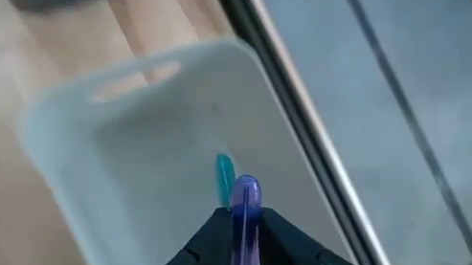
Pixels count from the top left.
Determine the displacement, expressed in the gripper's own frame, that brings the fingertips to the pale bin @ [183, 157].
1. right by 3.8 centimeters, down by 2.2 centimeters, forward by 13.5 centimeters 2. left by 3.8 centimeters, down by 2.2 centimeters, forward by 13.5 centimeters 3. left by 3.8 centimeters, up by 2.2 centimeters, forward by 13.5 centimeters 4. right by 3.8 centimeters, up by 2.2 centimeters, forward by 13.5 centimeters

2. left by 3.8 centimeters, down by 2.2 centimeters, forward by 13.5 centimeters

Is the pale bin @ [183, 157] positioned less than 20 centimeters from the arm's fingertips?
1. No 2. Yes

2. Yes

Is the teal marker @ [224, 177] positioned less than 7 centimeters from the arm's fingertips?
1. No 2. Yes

1. No

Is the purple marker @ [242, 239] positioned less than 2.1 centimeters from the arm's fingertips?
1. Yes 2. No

1. Yes

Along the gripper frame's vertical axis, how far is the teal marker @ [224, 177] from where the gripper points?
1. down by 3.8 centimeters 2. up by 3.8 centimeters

1. down by 3.8 centimeters

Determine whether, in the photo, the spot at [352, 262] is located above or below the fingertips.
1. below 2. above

1. below

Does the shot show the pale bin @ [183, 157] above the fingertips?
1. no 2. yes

2. yes

